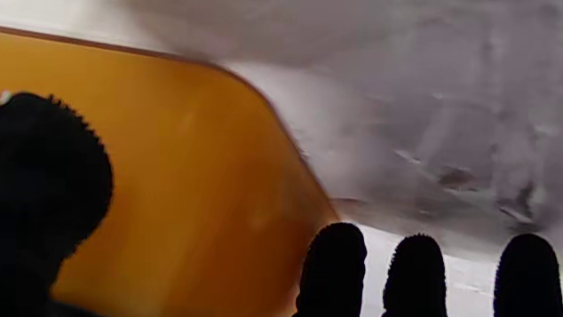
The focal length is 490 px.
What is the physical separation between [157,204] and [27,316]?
0.036m

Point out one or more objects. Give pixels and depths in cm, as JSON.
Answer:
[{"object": "orange box", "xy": [189, 174], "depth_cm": 10.4}]

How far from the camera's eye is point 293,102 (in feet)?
0.397

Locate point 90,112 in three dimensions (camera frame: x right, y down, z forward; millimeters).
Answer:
(-40, -9, 115)

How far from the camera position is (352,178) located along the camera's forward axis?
0.145 metres

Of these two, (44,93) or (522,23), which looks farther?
(44,93)

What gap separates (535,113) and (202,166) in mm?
67

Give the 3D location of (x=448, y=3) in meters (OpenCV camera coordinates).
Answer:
(0.026, -0.024, 0.075)

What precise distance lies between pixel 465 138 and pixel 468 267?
0.086 metres

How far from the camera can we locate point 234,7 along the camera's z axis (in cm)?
10.1

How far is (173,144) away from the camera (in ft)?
0.350

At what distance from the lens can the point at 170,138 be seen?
0.107m

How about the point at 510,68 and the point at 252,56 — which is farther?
the point at 252,56

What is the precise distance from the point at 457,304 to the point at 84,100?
0.180 m

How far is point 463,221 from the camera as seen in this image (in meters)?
0.139

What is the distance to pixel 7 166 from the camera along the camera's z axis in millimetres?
76

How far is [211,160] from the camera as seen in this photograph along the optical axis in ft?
0.349

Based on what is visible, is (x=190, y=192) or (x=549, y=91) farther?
(x=190, y=192)
